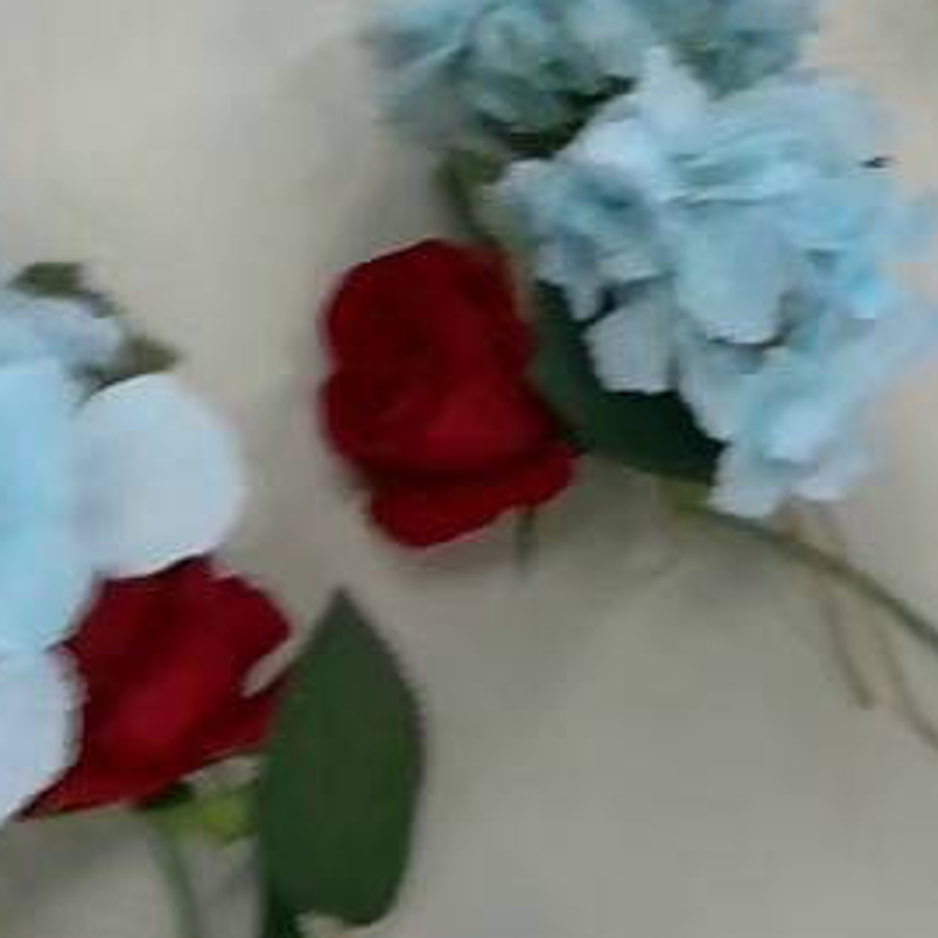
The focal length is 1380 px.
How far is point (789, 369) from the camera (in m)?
0.363
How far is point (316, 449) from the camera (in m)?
0.390
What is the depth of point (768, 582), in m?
0.487
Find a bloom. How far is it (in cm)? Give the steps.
Position in the image: (432, 386)
Opposite edges: (381, 261), (482, 525)
Apparent span = sqrt((482 - 381)**2 + (525 - 261)**2) = 283 px
Actual span ~ 7.7 cm
Distance = focal length * actual span / apparent span = 1380 * 7.7 / 283 = 37.5 cm
